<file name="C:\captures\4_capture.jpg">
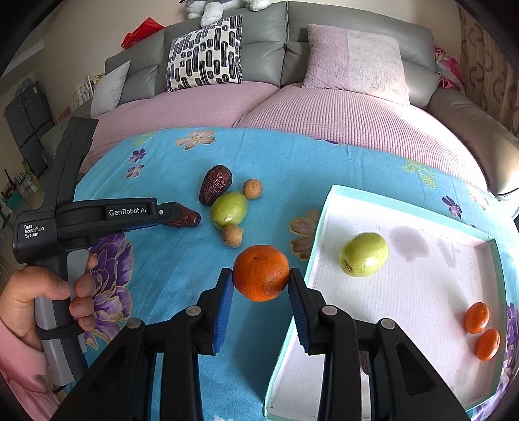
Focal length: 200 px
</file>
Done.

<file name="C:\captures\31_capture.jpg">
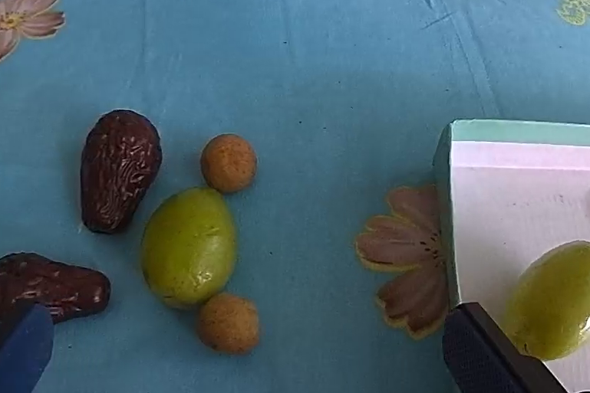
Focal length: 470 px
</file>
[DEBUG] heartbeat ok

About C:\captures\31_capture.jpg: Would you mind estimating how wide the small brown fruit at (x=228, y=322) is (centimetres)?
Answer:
2 centimetres
